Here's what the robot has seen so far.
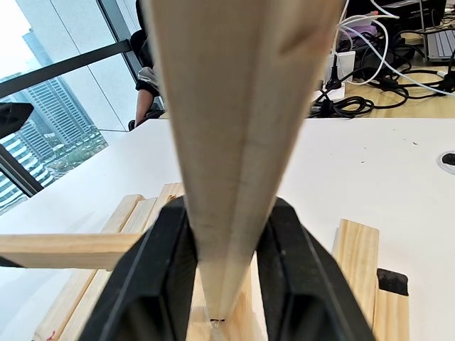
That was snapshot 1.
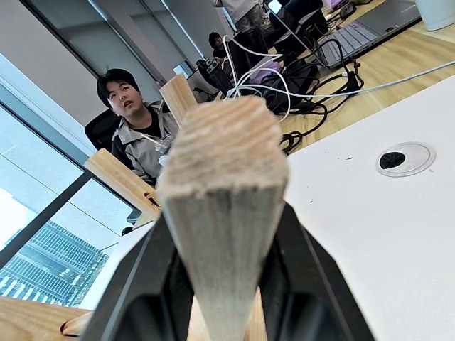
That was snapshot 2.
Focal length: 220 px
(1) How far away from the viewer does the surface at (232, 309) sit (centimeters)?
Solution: 8.3
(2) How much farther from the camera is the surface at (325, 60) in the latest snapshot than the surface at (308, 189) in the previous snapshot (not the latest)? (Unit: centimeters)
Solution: 35.0
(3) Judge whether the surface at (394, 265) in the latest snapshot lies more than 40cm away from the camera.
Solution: no
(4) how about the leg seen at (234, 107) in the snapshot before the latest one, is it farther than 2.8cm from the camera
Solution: yes
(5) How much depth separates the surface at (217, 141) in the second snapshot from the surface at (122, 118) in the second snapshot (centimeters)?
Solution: 112.1
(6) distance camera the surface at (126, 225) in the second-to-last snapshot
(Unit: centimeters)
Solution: 28.3
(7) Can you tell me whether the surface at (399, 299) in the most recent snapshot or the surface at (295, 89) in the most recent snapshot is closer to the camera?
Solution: surface at (399, 299) in the most recent snapshot
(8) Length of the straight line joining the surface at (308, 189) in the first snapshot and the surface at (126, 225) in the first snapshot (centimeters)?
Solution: 24.5
